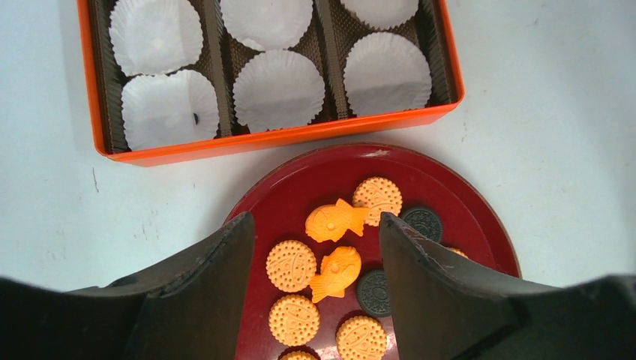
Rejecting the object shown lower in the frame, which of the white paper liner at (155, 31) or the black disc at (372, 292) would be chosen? The white paper liner
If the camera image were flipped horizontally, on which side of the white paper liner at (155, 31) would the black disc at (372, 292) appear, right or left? Left
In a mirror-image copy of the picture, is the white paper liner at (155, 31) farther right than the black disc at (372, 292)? Yes
